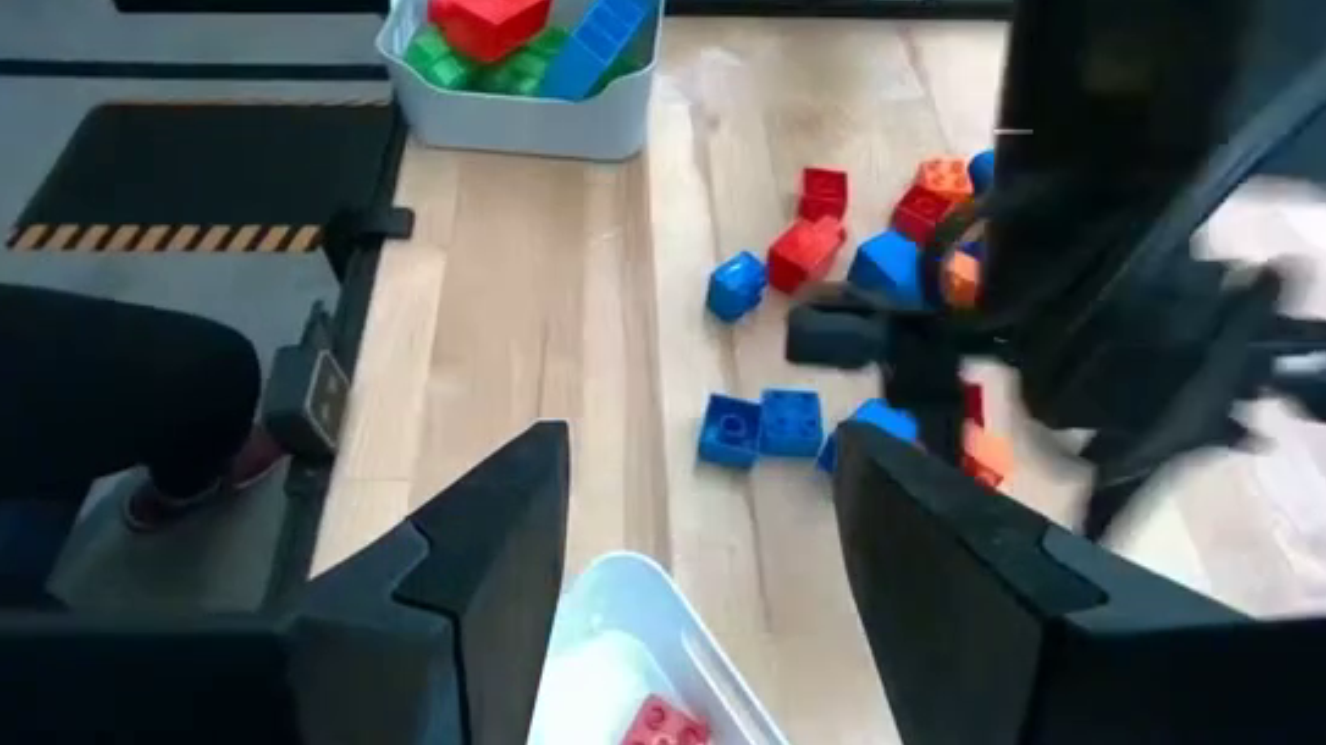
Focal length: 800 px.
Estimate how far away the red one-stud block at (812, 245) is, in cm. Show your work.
Physical size ≈ 6.2 cm
Edge pixels: (772, 286), (837, 220)
Size in the image = √((837 − 772)² + (286 − 220)²) = 93 px
Distance from the camera = focal length × physical size / size in the image = 800 × 6.2 / 93 = 53.3 cm
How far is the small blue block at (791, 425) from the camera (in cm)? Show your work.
Physical size ≈ 3.5 cm
Edge pixels: (789, 456), (794, 393)
Size in the image = √((794 − 789)² + (456 − 393)²) = 63 px
Distance from the camera = focal length × physical size / size in the image = 800 × 3.5 / 63 = 44.4 cm
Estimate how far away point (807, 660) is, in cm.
38.1
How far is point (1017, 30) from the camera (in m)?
0.233
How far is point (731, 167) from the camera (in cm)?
59.7
